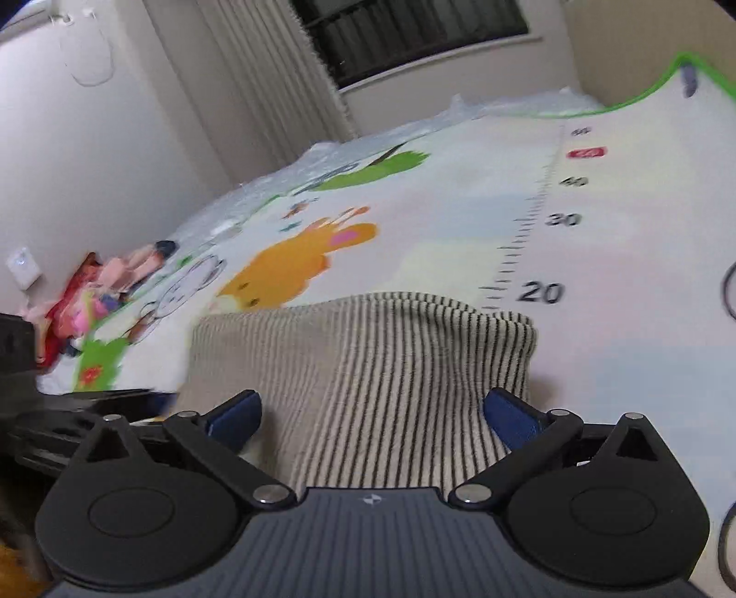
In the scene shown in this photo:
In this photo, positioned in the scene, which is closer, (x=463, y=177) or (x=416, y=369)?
(x=416, y=369)

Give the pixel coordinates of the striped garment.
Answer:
(368, 368)

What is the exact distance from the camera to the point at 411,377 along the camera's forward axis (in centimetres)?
11.7

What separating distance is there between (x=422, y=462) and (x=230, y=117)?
2.464m

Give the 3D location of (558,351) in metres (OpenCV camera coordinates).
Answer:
(0.104, 0.022, 0.171)

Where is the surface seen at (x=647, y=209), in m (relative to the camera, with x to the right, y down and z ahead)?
(0.245, -0.091, 0.222)

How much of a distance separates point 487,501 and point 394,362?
7.1 centimetres

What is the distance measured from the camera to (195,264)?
0.663 metres

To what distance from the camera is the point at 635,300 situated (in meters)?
0.168

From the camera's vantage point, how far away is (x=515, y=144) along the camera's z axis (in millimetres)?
456

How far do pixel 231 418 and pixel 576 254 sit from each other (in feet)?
0.811

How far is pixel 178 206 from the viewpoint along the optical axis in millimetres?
1654

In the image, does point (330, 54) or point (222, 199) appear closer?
point (222, 199)

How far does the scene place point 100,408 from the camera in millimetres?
159

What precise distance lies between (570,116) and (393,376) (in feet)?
2.012

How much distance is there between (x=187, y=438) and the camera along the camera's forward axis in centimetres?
7.1

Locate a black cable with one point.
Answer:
(729, 294)

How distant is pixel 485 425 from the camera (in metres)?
0.109

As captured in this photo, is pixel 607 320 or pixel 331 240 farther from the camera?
pixel 331 240
